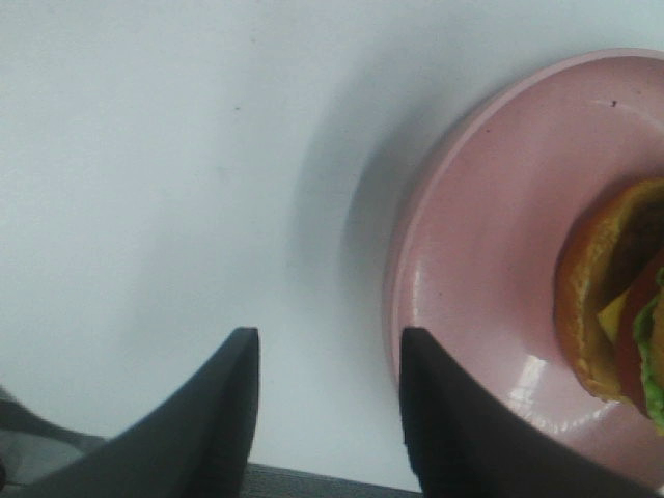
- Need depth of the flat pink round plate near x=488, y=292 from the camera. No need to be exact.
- ~23 cm
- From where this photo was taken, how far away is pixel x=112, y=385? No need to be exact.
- ~20 cm
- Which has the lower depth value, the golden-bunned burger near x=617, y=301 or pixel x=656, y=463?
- the golden-bunned burger near x=617, y=301
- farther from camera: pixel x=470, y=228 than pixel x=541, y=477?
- yep
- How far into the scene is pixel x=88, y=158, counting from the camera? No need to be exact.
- ~18 cm
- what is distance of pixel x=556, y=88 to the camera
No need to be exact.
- ~22 cm
